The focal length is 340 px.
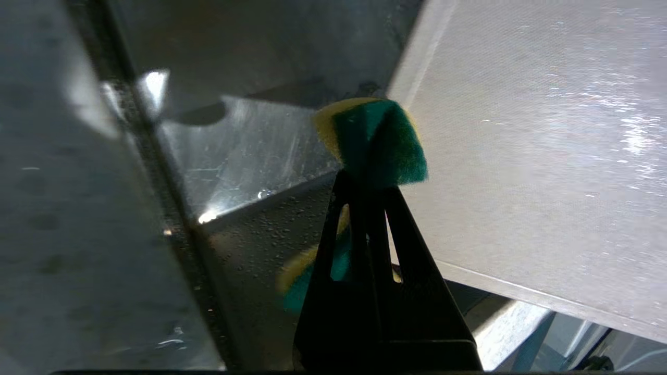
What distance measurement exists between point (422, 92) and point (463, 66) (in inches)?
0.93

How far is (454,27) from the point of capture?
0.173 m

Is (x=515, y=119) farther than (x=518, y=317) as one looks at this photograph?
No

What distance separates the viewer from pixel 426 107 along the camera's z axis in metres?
0.187

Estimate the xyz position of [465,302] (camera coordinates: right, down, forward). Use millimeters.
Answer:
(96, 81, 249)

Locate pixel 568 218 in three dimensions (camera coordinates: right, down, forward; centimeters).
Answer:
(12.8, 1.5, 18.5)

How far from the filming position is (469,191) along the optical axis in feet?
0.639

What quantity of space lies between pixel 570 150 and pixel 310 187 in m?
0.235

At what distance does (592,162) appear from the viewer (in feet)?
0.573

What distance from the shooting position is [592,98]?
6.58 inches

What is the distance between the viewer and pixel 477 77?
6.98 inches

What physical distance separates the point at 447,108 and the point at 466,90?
0.50 inches

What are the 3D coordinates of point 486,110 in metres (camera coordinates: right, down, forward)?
(0.081, -0.043, 0.181)

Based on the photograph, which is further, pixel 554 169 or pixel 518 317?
pixel 518 317

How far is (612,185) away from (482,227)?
0.066 m

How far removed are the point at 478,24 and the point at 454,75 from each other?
1.03 inches

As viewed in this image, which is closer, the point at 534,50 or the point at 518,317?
the point at 534,50

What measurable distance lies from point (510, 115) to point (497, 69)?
2.5 centimetres

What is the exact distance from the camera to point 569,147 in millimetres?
176

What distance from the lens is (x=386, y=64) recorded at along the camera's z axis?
369mm

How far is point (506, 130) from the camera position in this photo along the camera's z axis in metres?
0.181
